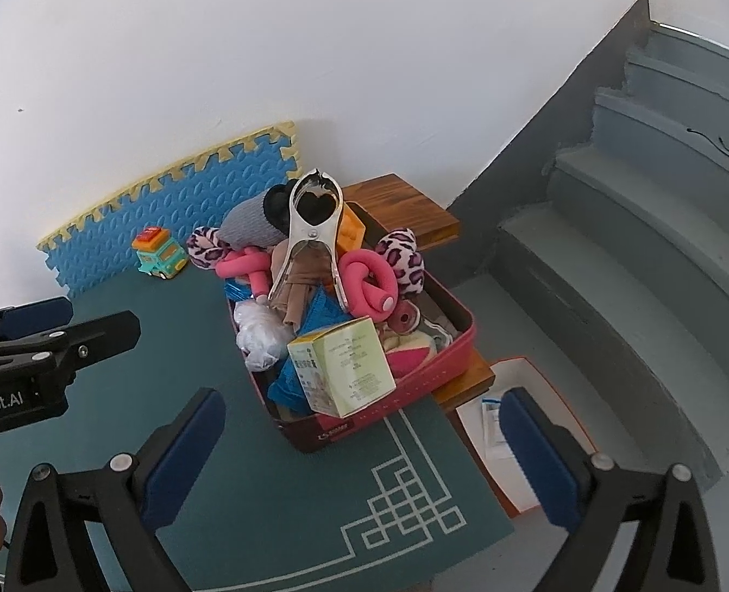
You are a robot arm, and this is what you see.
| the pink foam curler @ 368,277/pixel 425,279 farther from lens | pixel 425,279 |
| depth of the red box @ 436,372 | 25 cm |
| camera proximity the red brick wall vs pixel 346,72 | no red brick wall visible |
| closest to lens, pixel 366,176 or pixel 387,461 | pixel 387,461 |
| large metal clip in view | yes |
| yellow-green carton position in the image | 349,364 |
